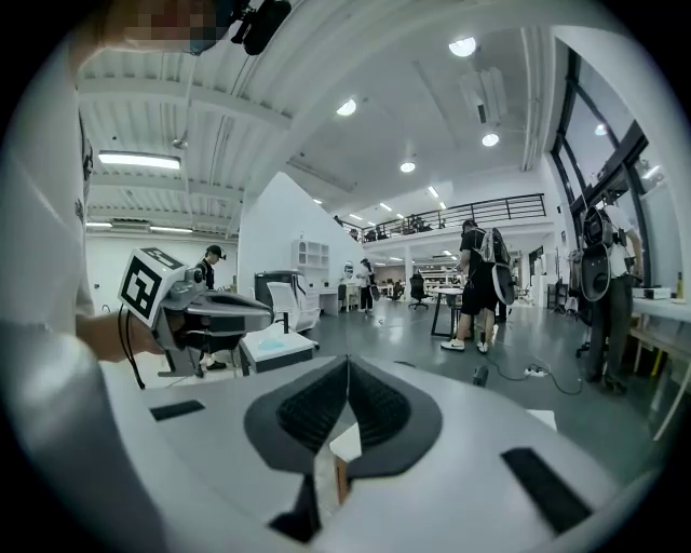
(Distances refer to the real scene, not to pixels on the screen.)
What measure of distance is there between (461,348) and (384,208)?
869.3cm

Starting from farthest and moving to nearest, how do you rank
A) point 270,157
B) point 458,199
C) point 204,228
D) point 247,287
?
point 458,199
point 204,228
point 247,287
point 270,157

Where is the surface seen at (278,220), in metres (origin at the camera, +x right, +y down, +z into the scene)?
(-1.535, -1.208, 3.322)

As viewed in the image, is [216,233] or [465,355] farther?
[216,233]

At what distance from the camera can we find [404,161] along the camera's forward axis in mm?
5683

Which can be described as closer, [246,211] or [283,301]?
[283,301]

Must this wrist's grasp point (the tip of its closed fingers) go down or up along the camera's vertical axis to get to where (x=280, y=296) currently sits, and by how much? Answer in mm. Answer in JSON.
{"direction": "down", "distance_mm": 194}

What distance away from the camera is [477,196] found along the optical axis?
15.846ft

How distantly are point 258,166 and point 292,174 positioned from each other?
5.85 meters

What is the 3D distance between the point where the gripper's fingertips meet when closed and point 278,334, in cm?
139.6

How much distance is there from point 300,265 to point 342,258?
1.71 meters

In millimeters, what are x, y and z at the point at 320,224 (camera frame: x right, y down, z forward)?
(-802, -1493, 4547)

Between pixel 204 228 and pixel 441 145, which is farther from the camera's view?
pixel 441 145

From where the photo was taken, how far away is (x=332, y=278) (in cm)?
470.8

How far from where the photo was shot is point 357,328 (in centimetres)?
307.2

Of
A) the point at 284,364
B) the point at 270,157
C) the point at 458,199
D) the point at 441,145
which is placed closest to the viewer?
the point at 284,364

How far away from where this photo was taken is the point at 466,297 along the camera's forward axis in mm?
1746

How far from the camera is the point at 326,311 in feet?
14.64

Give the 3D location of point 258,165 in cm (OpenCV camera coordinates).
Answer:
(-127.0, -156.6, 189.0)

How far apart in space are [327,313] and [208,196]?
388.6cm

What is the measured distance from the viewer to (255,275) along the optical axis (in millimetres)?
2488

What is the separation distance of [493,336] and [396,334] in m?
1.67

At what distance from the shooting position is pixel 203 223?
3.43m

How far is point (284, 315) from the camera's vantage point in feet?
4.39

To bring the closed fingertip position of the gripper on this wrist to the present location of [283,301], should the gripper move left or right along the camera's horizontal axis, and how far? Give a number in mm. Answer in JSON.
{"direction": "left", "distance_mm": 762}

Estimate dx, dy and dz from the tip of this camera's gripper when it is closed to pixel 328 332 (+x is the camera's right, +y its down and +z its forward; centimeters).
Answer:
(-33.9, 96.9, 274.4)

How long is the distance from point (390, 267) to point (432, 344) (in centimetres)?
581.0
